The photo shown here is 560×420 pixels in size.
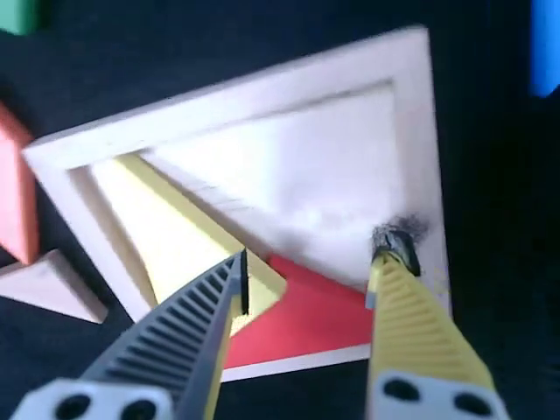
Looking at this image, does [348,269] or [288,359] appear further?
[288,359]

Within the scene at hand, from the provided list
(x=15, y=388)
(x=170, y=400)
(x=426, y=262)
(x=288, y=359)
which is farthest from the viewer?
(x=15, y=388)

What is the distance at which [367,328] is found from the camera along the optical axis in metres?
0.16

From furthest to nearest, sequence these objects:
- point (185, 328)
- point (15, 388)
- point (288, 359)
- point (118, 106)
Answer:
point (15, 388), point (288, 359), point (118, 106), point (185, 328)

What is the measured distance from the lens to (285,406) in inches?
7.66

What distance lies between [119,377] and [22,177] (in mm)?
81

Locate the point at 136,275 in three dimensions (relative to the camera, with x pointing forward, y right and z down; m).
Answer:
(0.146, -0.049, 0.026)

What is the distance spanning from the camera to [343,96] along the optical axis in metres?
0.11

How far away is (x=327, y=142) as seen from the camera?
120 mm

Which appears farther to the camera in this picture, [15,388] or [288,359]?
[15,388]

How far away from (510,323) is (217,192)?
0.410 ft

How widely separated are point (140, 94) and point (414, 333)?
0.10 meters

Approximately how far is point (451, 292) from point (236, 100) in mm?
107

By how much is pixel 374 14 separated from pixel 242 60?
0.117ft

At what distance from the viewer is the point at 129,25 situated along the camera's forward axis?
4.17 inches

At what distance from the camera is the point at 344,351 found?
6.46 inches

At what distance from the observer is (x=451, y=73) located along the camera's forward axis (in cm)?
10.6

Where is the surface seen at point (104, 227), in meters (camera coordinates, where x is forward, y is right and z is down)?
(0.134, -0.056, 0.007)

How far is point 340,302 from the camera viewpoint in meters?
0.15

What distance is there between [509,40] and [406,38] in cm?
2.8

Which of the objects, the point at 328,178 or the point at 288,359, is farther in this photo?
the point at 288,359

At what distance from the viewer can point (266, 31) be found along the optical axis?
4.12 inches

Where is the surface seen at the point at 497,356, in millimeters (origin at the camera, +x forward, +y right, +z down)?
(168, 95, 64)
